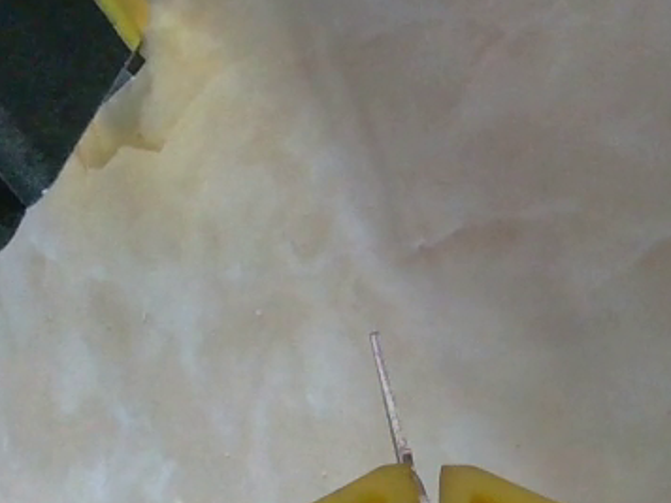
The camera sees the point at (227, 157) at a depth of 0.162 m.
The point at (168, 89) has a depth from the camera of 0.177 m.
Of the pair the point at (29, 473) and the point at (583, 25), the one farther out is the point at (29, 473).
The distance from the camera to the point at (615, 243) comes out to 0.100 m.
The camera is separated from the point at (146, 413) by 0.184 m.
